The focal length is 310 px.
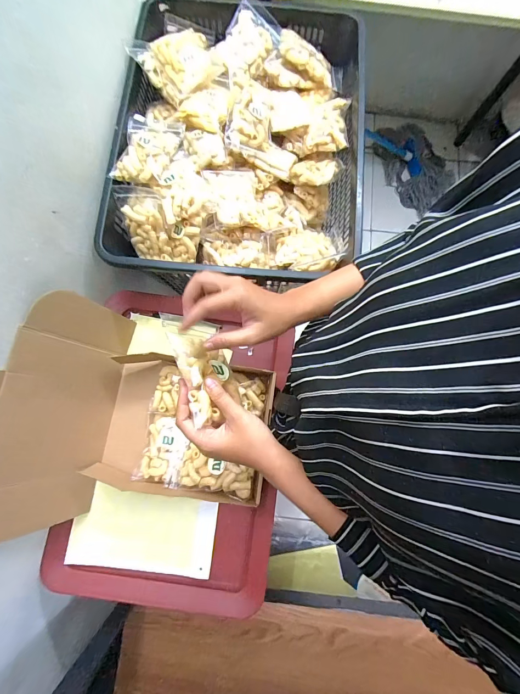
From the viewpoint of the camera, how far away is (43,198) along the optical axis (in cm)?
40.2

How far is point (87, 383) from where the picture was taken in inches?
19.97

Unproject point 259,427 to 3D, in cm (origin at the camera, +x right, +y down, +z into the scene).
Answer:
(0.0, 8.3, 31.6)

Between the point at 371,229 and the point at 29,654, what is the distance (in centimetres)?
170.7

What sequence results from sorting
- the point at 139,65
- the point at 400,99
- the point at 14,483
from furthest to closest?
the point at 400,99
the point at 139,65
the point at 14,483

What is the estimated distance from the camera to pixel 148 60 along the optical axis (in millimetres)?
553

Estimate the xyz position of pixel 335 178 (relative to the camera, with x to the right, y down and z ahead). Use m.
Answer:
(0.147, -0.327, 0.595)

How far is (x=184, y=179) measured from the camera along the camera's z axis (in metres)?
0.51

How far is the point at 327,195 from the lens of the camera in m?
0.63

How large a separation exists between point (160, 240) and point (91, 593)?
0.58 m

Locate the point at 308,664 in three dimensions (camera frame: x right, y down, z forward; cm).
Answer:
(10.1, 66.0, 63.6)

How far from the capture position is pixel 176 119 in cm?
56.0

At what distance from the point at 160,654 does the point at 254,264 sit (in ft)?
2.67

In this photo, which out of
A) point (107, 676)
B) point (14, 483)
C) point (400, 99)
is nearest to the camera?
point (14, 483)

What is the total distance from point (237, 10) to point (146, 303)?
59.4cm

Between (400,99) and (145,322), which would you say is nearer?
(145,322)

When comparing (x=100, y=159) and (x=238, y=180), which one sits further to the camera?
(x=238, y=180)

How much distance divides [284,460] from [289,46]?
0.73 m

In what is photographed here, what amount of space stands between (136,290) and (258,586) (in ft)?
1.86

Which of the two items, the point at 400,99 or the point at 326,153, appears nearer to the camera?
the point at 326,153

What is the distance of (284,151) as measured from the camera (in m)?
0.61

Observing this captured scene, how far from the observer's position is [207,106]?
0.55 m

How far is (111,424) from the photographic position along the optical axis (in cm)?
56.3
